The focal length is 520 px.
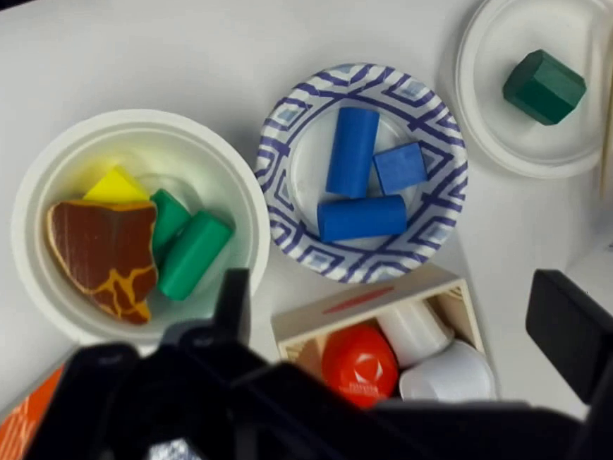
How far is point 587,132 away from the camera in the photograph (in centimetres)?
41.7

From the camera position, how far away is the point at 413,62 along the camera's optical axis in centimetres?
39.3

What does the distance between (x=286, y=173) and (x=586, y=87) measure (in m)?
0.224

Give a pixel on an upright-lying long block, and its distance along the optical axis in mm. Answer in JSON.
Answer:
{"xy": [353, 151], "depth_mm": 374}

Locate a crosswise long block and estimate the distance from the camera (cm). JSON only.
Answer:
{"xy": [362, 218], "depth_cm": 37.9}

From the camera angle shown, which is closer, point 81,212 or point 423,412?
point 423,412

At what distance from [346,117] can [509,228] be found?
6.44 inches

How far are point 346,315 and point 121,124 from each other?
0.191 m

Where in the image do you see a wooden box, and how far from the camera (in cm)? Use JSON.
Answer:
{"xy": [372, 301], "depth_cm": 36.8}

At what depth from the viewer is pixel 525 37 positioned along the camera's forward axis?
0.403 metres

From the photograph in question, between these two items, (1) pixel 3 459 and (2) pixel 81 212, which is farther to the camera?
(1) pixel 3 459

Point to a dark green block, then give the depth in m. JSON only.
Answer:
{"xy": [544, 87], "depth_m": 0.373}

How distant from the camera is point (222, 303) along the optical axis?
13.3 cm

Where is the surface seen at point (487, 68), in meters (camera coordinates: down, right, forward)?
(-0.124, 0.138, 0.401)

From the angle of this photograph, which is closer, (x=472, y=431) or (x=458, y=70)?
(x=472, y=431)

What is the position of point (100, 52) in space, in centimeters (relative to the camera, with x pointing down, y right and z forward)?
(-12.2, -14.2, 35.2)

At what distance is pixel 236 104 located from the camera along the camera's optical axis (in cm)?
37.4

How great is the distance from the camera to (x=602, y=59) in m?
0.411

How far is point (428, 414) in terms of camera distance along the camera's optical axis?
0.095 m

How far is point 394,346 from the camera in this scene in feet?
1.284

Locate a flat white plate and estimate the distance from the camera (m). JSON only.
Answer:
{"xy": [541, 16], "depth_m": 0.402}

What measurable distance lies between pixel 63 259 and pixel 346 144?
20.6 cm

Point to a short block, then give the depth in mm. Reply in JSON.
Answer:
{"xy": [400, 168], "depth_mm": 391}
